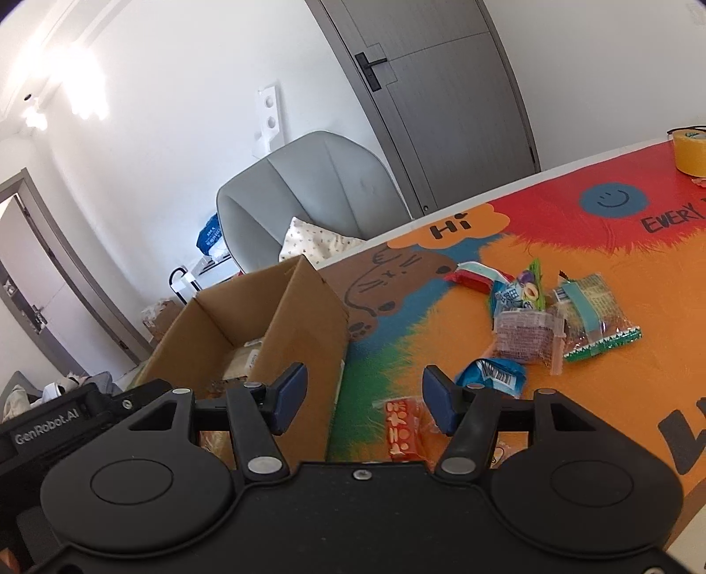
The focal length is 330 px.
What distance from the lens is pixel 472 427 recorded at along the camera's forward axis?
2.77 inches

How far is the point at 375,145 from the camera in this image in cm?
167.4

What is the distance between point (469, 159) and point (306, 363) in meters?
1.795

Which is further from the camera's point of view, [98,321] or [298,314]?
[98,321]

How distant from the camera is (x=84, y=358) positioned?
227.4cm

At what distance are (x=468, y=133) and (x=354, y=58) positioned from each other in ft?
2.422

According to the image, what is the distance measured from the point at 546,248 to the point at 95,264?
286.2cm

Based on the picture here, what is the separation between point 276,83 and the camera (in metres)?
1.456

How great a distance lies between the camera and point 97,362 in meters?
2.325

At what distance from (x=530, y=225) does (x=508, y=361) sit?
0.202 metres

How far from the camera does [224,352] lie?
34.5 centimetres

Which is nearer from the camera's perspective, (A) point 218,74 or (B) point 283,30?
(B) point 283,30

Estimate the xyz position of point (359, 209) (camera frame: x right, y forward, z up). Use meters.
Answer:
(-0.009, 0.873, 0.221)

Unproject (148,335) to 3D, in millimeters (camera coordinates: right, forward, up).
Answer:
(-1833, 2367, -380)

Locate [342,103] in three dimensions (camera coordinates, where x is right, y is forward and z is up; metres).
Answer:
(-0.108, 1.535, 0.990)

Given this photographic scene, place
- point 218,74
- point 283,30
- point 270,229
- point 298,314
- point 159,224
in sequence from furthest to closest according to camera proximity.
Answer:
point 159,224 > point 218,74 > point 283,30 > point 270,229 > point 298,314

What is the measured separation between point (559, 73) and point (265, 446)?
1547mm

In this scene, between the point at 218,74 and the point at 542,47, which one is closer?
the point at 542,47

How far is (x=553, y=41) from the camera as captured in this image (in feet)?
2.804

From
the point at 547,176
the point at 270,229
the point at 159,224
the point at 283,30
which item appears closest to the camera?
the point at 547,176

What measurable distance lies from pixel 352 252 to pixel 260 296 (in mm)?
196

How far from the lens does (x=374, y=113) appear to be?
1.563 m

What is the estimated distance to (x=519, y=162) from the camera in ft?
5.530
